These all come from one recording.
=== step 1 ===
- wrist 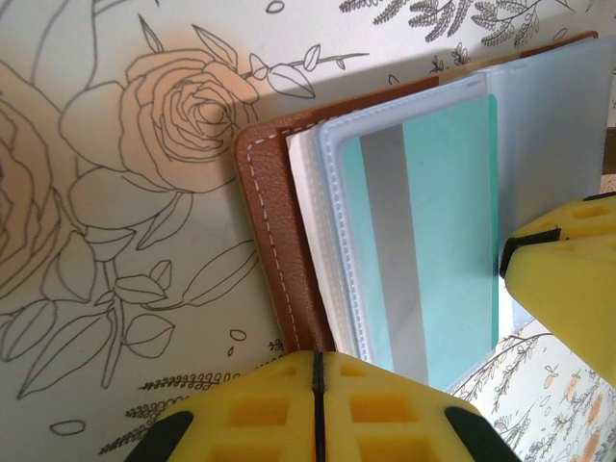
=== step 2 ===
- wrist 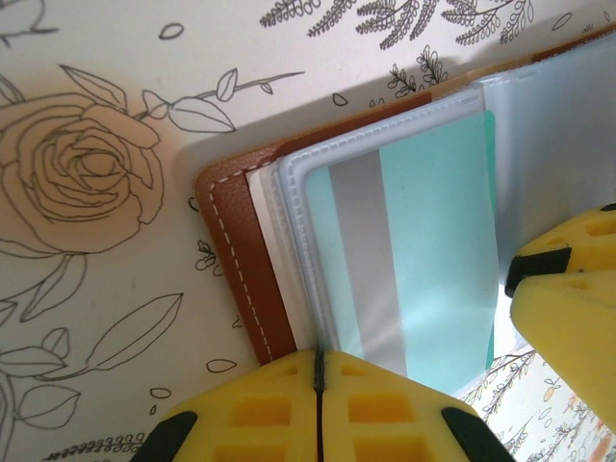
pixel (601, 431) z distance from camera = 0.254 m.
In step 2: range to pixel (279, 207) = 0.076 m.
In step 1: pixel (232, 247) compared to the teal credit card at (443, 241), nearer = Pixel (232, 247).
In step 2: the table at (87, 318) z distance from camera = 0.067 m.
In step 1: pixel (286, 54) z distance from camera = 0.077 m.
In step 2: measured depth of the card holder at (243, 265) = 0.077 m.
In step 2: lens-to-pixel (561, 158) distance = 0.126 m.
